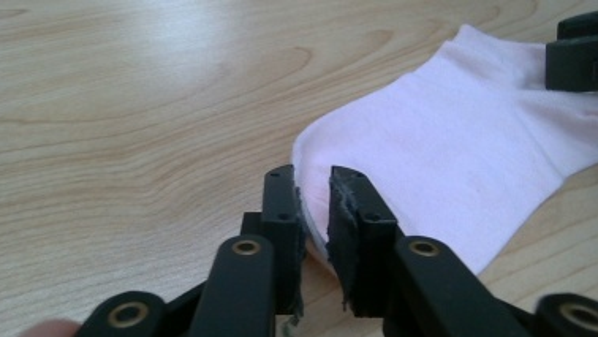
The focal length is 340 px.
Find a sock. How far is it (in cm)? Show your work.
Location: (467, 141)
Opposite edges: (403, 76), (508, 240)
Apparent span = √((508 − 403)² + (240 − 76)²) = 195 px
Actual span ≈ 8.6 cm
Depth = focal length × actual span ÷ apparent span = 340 × 8.6 ÷ 195 = 15.0 cm
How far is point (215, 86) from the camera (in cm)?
14.8
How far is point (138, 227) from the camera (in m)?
0.115
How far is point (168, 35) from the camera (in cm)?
15.9
